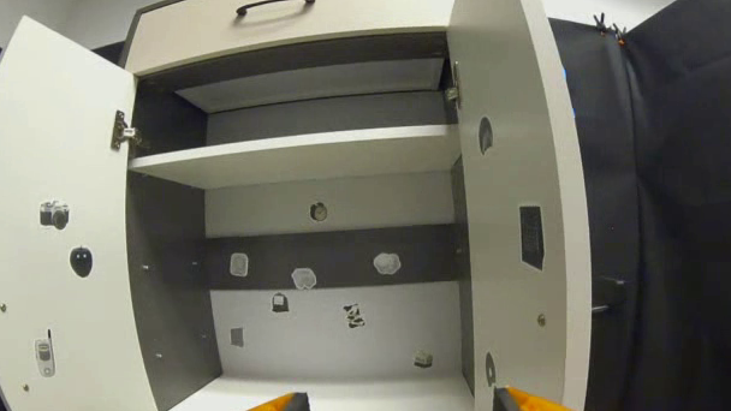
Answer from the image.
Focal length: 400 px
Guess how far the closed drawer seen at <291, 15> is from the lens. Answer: 18.7 inches.
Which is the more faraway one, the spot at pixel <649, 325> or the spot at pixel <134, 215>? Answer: The spot at pixel <649, 325>.
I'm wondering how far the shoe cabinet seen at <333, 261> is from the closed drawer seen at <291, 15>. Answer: 20.3 inches.
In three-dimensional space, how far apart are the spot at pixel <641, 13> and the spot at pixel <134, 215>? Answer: 66.3 inches.
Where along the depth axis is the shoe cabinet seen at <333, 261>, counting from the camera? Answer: 29.8 inches.
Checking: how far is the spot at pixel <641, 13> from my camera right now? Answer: 39.3 inches.
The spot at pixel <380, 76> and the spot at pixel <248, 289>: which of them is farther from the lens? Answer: The spot at pixel <248, 289>.
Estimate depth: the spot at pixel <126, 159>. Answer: 19.2 inches.
